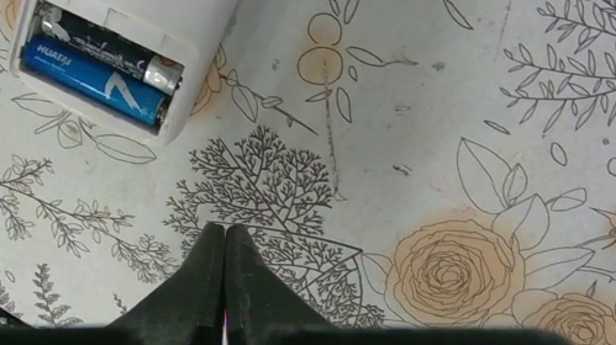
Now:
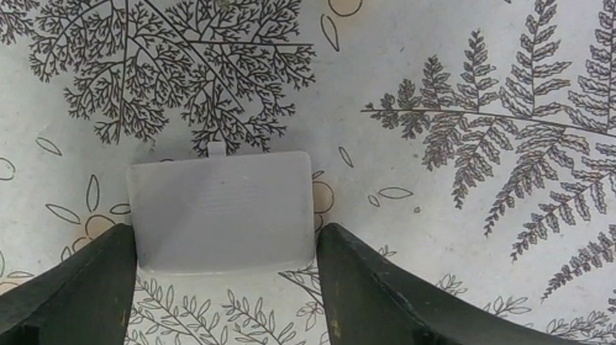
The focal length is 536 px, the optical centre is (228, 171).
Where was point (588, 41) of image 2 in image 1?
out of view
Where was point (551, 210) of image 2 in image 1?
out of view
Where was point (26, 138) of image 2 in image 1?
out of view
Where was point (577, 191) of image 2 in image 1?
out of view
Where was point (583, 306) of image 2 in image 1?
out of view
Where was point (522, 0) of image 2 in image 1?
out of view
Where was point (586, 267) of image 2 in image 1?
out of view
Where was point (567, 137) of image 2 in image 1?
out of view
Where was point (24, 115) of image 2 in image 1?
out of view
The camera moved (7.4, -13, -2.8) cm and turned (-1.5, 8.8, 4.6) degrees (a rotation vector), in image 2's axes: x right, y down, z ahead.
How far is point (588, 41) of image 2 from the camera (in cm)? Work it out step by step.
Match in image 1: out of view, so can't triangulate
Estimated depth ≈ 13.3 cm
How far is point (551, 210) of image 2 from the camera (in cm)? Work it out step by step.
Match in image 1: out of view, so can't triangulate
Estimated depth ≈ 14.9 cm
